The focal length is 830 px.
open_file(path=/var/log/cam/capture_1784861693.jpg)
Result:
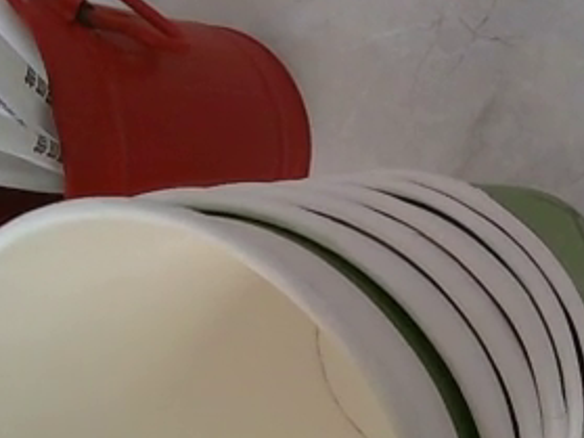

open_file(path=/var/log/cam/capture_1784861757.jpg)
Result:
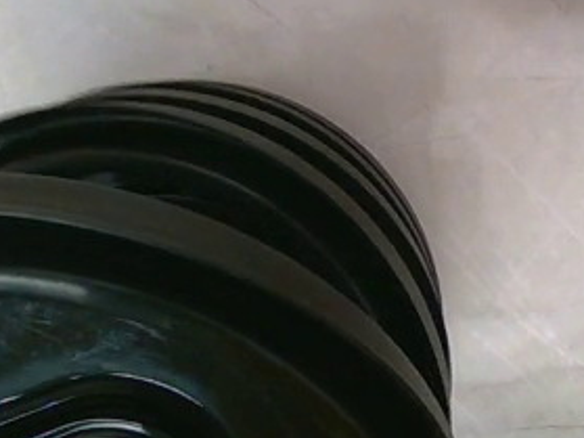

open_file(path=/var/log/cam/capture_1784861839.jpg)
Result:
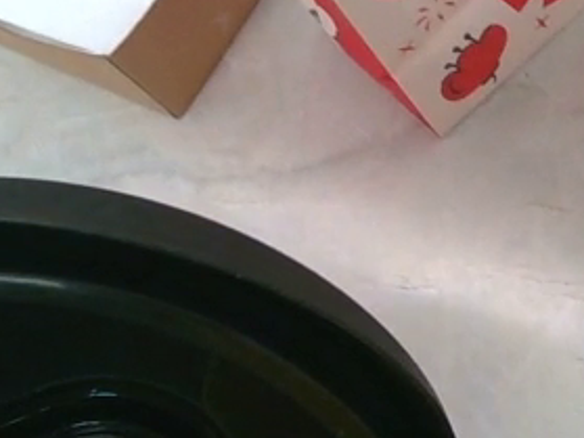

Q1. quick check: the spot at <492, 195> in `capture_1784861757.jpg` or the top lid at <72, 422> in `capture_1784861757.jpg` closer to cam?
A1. the top lid at <72, 422> in `capture_1784861757.jpg`

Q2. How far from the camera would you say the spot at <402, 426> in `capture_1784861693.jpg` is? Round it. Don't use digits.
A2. nine centimetres

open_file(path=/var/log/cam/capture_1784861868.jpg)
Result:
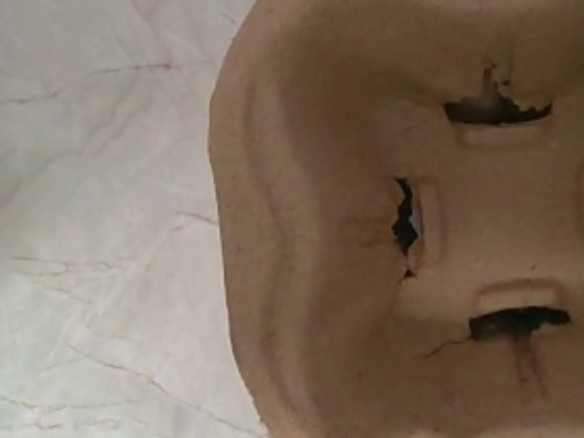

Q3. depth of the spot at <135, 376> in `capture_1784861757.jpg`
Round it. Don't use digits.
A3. nine centimetres

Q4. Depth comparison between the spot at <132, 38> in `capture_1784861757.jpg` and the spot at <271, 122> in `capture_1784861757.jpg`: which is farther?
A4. the spot at <132, 38> in `capture_1784861757.jpg`

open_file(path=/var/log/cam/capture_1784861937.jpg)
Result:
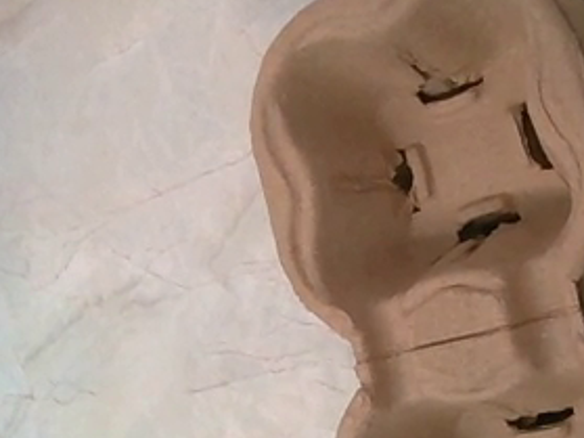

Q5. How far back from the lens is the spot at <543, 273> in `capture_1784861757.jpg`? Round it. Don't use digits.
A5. seventeen centimetres

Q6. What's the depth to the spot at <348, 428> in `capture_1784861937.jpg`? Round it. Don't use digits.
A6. twenty-four centimetres

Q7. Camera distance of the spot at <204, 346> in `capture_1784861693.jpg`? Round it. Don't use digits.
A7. seventeen centimetres

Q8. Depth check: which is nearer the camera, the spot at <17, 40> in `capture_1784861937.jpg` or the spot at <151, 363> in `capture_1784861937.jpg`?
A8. the spot at <151, 363> in `capture_1784861937.jpg`

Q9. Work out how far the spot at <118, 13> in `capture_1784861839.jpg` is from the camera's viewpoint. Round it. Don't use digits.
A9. forty-three centimetres

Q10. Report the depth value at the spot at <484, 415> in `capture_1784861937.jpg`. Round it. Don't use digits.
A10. twenty-five centimetres

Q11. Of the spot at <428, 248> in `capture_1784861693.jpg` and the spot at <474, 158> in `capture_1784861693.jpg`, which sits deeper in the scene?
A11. the spot at <474, 158> in `capture_1784861693.jpg`

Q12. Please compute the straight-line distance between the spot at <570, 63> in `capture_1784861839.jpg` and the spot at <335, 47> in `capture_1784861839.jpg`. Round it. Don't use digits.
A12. thirteen centimetres

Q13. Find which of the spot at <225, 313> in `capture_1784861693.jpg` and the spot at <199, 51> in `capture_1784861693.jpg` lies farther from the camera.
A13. the spot at <199, 51> in `capture_1784861693.jpg`

